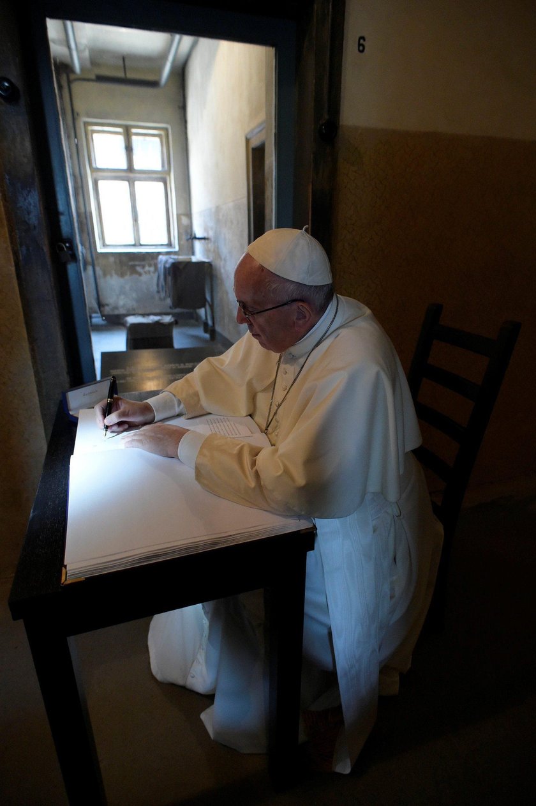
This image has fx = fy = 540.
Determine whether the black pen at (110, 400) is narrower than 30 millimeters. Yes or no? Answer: Yes.
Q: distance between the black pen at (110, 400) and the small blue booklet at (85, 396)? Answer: Somewhere around 148 millimeters.
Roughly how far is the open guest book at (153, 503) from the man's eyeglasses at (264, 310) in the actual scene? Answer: 438 millimeters
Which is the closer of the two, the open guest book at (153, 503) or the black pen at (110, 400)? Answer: Pretty sure it's the open guest book.
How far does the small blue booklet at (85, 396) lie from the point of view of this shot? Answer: I'd estimate 1303 millimeters.
